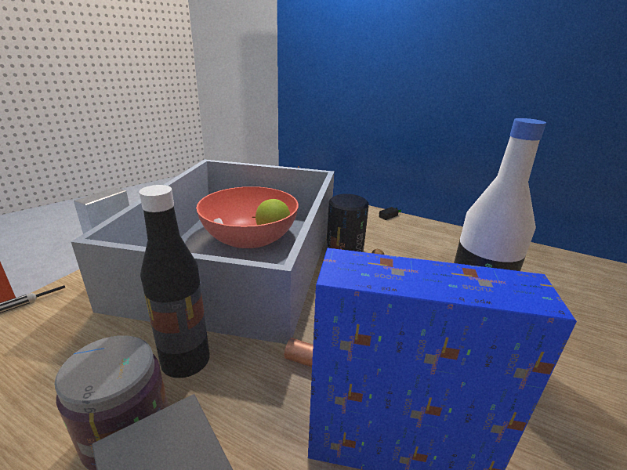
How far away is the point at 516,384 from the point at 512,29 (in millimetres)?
763

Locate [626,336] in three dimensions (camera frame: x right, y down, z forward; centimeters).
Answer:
(46.0, 14.9, 53.7)

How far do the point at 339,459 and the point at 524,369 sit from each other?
0.197 m

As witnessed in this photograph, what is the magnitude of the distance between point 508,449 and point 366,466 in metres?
0.129

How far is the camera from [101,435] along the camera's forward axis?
31.2cm

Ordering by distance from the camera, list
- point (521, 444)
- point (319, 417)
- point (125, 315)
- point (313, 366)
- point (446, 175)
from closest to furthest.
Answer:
point (313, 366) → point (319, 417) → point (521, 444) → point (125, 315) → point (446, 175)

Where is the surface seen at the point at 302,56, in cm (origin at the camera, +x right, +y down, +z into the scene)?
(-2.8, -48.1, 98.1)

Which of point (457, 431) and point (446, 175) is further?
point (446, 175)

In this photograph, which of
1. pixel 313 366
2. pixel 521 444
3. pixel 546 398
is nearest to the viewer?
pixel 313 366

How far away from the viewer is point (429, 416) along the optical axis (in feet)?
0.999

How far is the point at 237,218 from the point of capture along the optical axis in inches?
31.35

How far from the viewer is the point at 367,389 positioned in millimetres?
303

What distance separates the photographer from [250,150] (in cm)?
191.9

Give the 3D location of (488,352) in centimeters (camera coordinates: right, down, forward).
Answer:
(12.7, 8.5, 26.4)

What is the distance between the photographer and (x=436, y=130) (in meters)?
0.899

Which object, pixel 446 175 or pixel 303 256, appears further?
pixel 446 175

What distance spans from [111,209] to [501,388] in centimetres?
220.3

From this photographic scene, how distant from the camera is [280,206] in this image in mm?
683

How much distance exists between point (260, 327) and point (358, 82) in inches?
27.92

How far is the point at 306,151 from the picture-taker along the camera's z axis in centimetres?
109.3

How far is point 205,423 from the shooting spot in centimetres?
30.7

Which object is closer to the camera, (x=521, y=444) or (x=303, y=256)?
(x=521, y=444)

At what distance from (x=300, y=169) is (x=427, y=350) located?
0.579 m
